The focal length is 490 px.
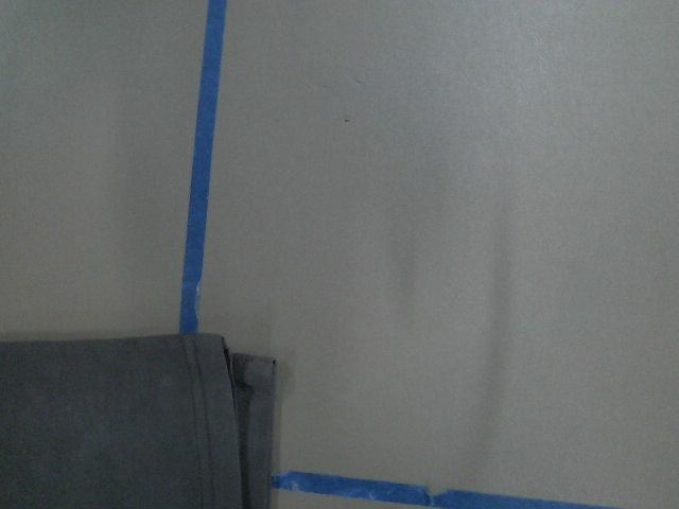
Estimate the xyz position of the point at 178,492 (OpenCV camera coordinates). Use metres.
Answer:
(-0.083, 0.122, 0.250)

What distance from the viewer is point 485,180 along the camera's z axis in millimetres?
252

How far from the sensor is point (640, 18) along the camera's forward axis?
251 mm

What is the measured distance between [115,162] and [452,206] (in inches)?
7.16

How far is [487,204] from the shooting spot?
25.1 centimetres

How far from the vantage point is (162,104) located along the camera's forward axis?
265 mm

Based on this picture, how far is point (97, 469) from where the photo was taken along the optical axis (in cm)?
25.4

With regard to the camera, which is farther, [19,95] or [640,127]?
[19,95]

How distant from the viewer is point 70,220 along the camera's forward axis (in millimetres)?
265

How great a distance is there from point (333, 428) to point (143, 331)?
112 millimetres

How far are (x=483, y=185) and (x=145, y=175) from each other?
0.585 feet

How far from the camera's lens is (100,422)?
0.257 metres

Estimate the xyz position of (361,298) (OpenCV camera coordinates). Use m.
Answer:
(0.011, 0.024, 0.253)

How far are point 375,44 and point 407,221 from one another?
96 millimetres

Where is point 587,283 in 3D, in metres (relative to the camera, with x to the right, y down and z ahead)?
(0.124, 0.015, 0.246)

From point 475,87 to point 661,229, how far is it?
0.385ft

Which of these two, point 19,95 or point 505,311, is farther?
point 19,95

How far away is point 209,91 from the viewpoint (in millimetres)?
264

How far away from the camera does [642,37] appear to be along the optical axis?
250 millimetres

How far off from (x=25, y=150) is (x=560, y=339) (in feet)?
0.989
